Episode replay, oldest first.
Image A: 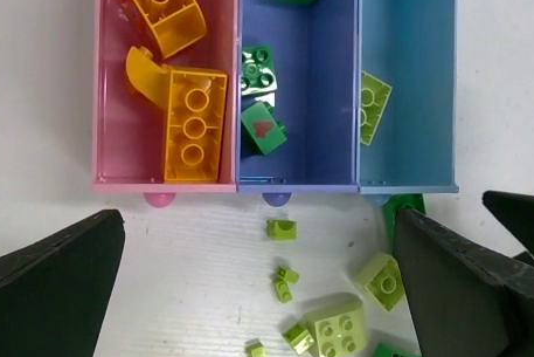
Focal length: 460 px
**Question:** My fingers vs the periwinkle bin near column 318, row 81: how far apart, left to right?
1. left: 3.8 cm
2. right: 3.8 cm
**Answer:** 2.

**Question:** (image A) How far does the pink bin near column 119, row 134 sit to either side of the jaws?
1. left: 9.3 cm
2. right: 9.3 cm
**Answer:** 1.

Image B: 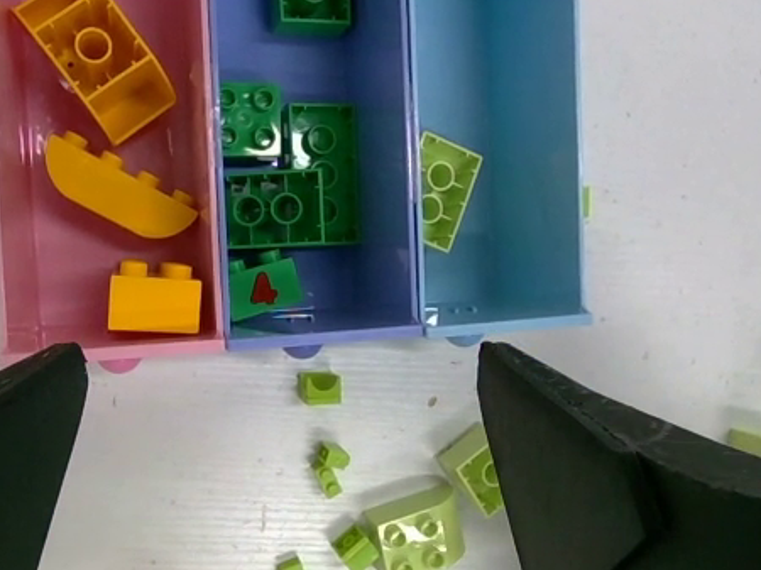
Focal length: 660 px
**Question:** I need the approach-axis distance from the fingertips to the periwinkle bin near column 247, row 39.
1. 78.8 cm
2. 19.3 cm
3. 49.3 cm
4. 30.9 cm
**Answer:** 2.

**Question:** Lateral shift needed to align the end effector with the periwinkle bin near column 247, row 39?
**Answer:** left: 1.8 cm

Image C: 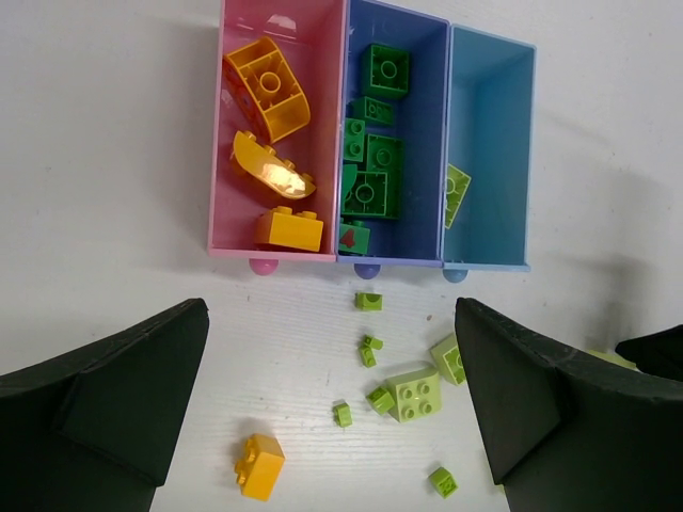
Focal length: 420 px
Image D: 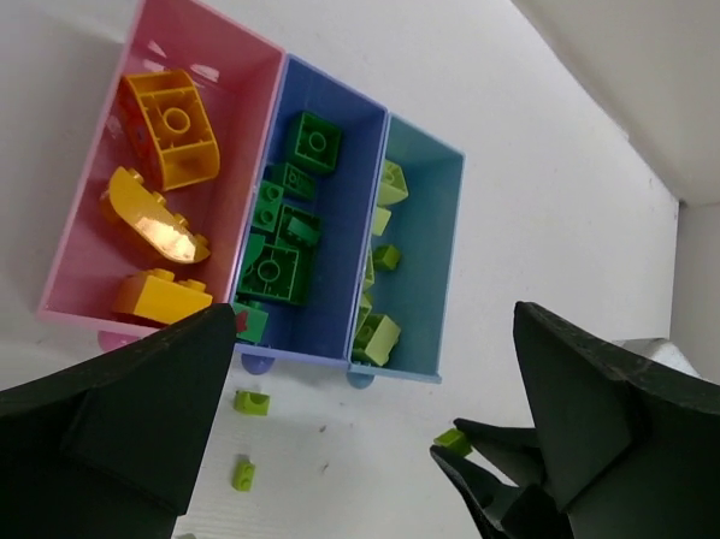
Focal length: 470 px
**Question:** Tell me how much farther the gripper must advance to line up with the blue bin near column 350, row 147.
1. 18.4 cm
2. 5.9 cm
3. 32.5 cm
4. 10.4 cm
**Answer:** 1.

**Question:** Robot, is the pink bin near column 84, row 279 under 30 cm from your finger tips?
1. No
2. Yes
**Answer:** 2.

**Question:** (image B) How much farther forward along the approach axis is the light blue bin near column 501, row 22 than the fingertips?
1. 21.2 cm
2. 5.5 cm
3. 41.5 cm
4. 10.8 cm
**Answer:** 1.

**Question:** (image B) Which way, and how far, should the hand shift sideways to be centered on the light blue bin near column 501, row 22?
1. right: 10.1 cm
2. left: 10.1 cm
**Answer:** 1.

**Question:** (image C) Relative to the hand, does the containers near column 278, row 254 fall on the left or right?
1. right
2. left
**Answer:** 2.

